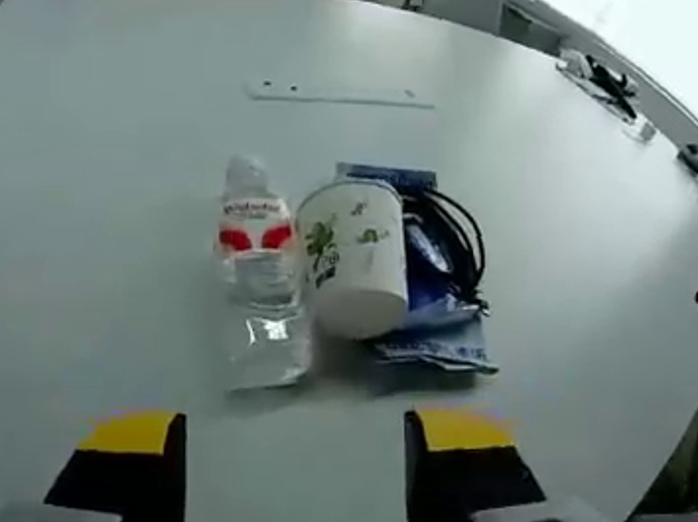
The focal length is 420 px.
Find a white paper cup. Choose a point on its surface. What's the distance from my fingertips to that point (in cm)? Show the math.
Where the fingertips would meet: at (288, 393), depth ≈ 12.4 cm
White paper cup: at (351, 217), depth ≈ 23.9 cm
Ahead = object depth − fingertip depth = 23.9 − 12.4 = 11.5 cm
Right of the fingertips ≈ 3.5 cm
Down from the fingertips ≈ -5.9 cm
Distance = √(ahead² + right² + down²) = √(11.5² + 3.5² + (-5.9)²) = 13.4 cm
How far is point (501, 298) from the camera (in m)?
0.34
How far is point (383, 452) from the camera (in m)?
0.23
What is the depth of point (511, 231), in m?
0.41
